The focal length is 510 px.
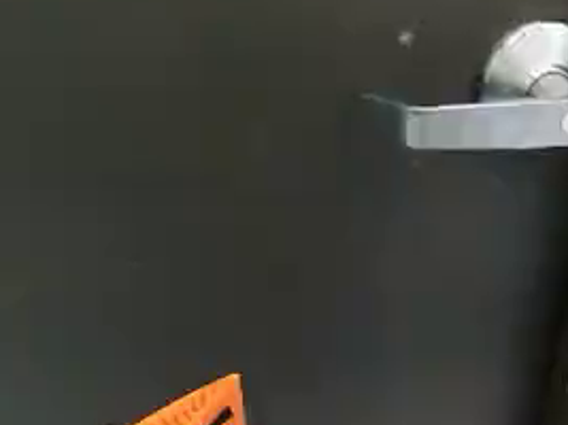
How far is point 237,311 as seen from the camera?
382 millimetres

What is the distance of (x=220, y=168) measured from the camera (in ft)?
1.123

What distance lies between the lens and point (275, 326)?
0.388 m

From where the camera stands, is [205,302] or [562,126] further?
[205,302]

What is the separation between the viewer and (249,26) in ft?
1.033

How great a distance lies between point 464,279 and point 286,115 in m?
0.178

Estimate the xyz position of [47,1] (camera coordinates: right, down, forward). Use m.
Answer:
(-0.116, -0.107, 0.317)

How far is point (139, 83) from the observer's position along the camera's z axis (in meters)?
0.328

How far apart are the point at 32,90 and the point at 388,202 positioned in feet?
0.691

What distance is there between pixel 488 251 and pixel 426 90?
0.130 m

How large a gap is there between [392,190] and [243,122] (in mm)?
102

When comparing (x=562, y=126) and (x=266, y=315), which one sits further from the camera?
(x=266, y=315)

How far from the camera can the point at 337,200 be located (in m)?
0.349

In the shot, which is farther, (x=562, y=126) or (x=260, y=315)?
(x=260, y=315)

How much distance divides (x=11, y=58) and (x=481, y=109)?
25.2 centimetres

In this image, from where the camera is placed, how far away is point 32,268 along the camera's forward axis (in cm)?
37.3

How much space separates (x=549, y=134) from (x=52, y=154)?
0.286 metres

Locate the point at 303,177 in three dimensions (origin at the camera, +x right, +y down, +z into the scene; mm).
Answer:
(13, -22, 343)

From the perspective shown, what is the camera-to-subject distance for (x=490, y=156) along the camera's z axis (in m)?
0.332

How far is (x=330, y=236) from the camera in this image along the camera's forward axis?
359mm

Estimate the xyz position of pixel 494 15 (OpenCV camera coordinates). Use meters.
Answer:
(0.128, -0.122, 0.305)
